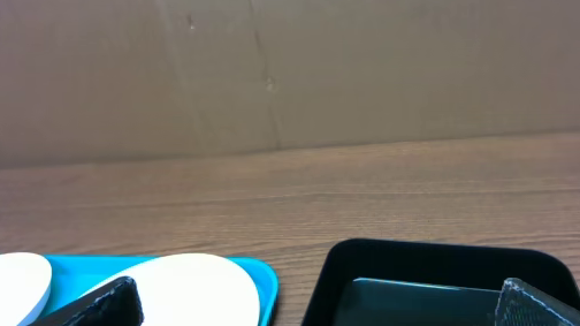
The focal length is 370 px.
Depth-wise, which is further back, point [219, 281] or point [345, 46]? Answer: point [345, 46]
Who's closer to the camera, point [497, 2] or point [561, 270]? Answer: Point [561, 270] is the nearer one.
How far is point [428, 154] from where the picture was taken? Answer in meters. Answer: About 0.556 m from the camera.
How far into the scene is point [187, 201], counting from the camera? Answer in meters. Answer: Maybe 0.552 m.
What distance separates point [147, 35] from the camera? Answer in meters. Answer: Its depth is about 0.609 m.
